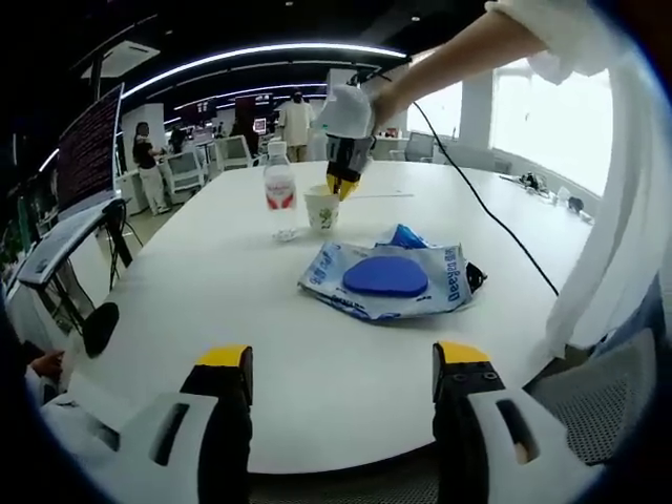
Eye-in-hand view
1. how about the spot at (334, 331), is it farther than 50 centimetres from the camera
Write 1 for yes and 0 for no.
0
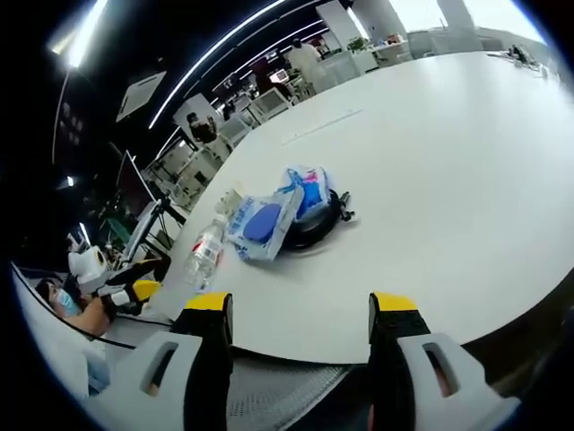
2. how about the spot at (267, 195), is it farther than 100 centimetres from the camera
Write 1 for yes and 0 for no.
0
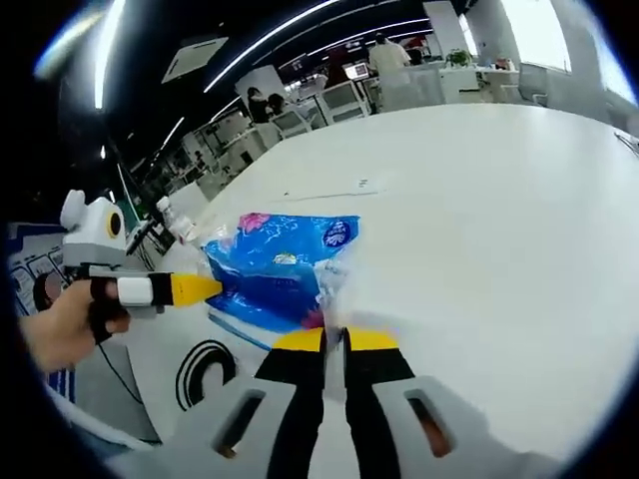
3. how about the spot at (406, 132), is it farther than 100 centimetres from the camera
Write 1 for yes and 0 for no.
0
